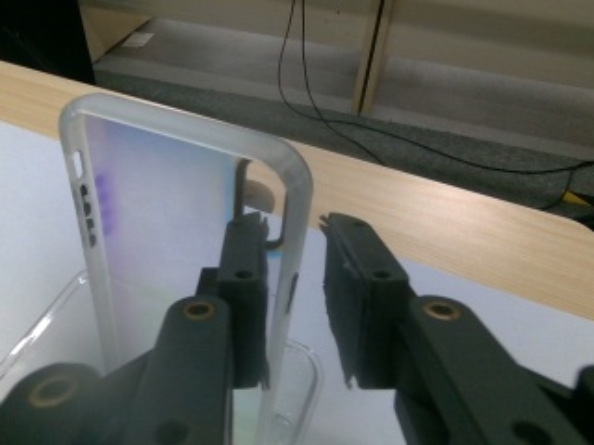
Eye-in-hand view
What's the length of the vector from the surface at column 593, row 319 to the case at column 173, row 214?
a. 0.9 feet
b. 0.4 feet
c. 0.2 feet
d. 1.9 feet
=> a
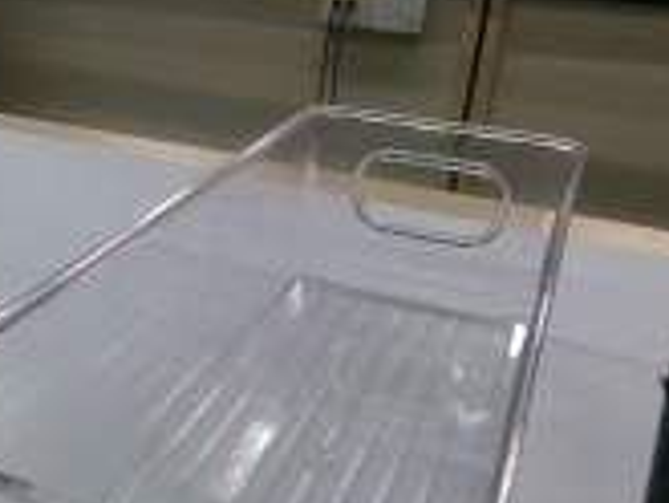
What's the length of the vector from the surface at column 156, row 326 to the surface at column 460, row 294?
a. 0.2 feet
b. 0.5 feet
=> b
